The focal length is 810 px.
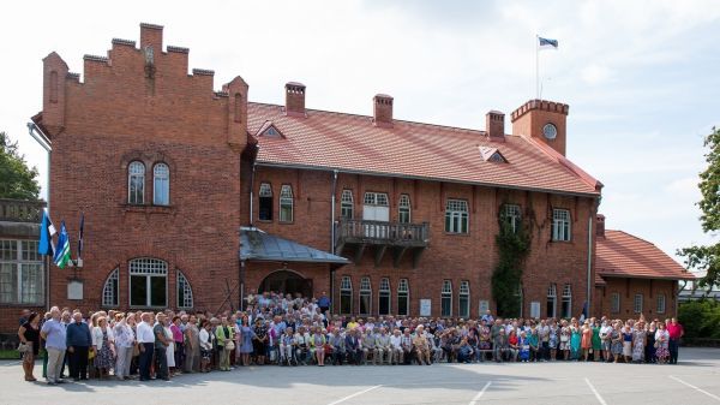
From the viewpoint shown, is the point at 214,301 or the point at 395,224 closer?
the point at 214,301

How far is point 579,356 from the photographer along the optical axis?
29578 millimetres

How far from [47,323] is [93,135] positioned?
31.3 ft

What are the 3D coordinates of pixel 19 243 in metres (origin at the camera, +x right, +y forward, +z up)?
(-11.14, 26.58, -1.34)

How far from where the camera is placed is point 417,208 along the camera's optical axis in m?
34.9

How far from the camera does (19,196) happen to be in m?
49.8

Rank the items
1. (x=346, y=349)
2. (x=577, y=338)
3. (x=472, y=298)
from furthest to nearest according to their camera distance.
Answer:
1. (x=472, y=298)
2. (x=577, y=338)
3. (x=346, y=349)

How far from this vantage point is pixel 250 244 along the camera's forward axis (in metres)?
29.0

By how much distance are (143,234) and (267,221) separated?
274 inches

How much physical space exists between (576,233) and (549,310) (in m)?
3.92

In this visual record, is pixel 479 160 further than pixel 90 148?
Yes

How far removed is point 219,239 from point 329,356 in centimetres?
540

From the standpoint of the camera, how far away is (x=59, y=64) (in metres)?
25.1

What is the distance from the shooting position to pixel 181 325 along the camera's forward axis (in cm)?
2016

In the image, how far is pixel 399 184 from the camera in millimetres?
34781

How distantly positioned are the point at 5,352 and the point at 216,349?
7.18 meters

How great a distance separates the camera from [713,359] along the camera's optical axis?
102ft

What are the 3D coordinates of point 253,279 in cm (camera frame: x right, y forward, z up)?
(-369, 2825, -267)

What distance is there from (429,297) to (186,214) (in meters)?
12.7

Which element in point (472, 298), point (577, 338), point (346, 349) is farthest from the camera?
point (472, 298)

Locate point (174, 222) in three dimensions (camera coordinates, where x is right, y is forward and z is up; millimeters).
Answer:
(-5965, 26125, -656)

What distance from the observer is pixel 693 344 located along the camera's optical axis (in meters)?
44.9
